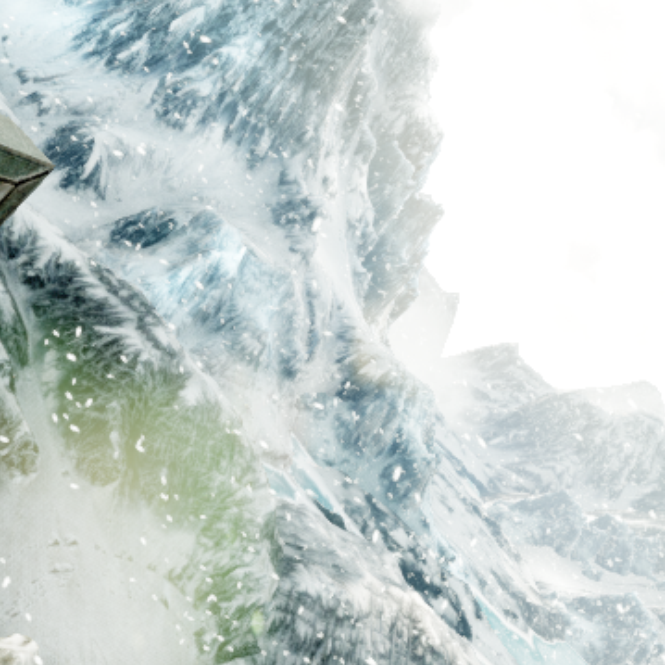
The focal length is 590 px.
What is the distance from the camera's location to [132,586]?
30.4ft

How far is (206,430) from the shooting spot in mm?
12192

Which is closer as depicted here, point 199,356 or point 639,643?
point 199,356

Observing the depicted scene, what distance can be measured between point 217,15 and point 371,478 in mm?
21357

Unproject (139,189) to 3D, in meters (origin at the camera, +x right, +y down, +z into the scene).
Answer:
(-7.28, -5.27, 23.01)

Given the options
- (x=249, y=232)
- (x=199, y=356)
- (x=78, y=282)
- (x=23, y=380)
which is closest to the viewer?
(x=23, y=380)

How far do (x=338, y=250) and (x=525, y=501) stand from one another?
39444 millimetres

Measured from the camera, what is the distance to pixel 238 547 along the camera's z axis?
454 inches

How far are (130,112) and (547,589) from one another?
153 ft

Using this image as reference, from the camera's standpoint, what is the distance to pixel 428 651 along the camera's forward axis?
15.4 metres

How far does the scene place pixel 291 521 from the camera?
1604 cm

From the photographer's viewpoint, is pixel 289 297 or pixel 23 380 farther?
pixel 289 297

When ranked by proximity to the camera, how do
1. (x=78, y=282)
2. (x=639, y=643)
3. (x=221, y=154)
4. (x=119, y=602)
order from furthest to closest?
(x=639, y=643) > (x=221, y=154) > (x=78, y=282) > (x=119, y=602)

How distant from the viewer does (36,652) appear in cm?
646

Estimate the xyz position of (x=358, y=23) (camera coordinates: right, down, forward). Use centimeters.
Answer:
(125, -1471, 3002)

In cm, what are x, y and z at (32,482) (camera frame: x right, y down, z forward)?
(-449, 227, 871)

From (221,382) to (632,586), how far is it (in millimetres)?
57053

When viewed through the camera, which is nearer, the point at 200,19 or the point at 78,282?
the point at 78,282

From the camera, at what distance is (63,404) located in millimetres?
10048

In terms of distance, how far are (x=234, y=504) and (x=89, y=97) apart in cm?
1855

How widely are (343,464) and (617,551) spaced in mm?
48444

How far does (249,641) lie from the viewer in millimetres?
10794

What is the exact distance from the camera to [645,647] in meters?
44.5
